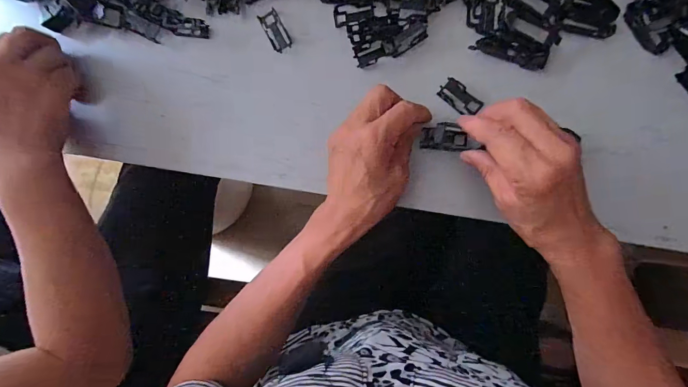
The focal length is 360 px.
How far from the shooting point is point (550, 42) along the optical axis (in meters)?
0.315

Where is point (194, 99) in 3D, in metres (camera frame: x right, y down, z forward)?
(-0.154, -0.096, 0.366)

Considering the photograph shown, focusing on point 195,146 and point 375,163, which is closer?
point 375,163

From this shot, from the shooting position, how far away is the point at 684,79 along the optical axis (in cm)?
31.5

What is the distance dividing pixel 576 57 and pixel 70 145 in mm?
484

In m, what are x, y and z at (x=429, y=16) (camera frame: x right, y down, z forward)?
(0.078, -0.163, 0.326)

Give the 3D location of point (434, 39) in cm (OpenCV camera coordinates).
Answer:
(8.5, -14.5, 33.2)

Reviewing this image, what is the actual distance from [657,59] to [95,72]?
53.0 cm

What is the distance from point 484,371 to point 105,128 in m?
0.411

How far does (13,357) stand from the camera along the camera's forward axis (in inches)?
11.22

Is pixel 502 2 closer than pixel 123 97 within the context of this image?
Yes

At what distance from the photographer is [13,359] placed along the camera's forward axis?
0.285m

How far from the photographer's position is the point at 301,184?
348mm

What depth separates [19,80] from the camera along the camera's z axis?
0.315 metres

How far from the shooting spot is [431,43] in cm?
33.2

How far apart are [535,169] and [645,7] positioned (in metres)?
0.216

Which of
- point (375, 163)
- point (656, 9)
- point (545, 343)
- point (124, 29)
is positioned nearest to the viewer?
point (375, 163)

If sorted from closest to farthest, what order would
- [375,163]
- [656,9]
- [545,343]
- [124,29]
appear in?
[375,163], [656,9], [124,29], [545,343]

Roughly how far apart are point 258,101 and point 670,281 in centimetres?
58.4

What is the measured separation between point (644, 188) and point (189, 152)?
434mm

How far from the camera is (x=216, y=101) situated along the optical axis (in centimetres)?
36.4

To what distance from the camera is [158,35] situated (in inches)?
14.06
